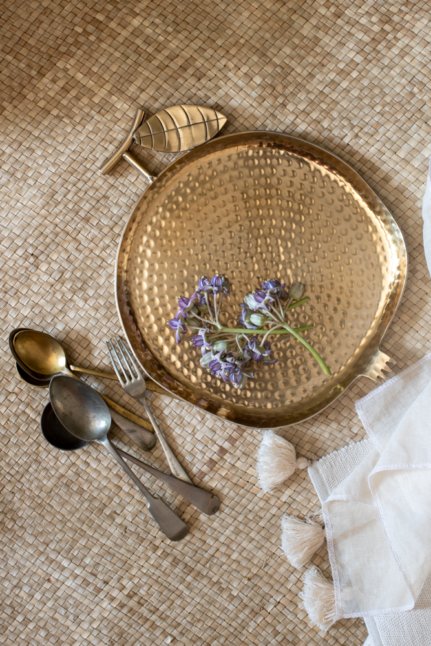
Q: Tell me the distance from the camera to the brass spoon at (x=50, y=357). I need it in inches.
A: roughly 20.2 in
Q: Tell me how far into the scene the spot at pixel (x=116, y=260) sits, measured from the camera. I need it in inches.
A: roughly 20.0 in
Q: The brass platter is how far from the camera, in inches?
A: roughly 20.4 in
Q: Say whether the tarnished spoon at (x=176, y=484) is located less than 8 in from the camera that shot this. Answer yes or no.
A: no
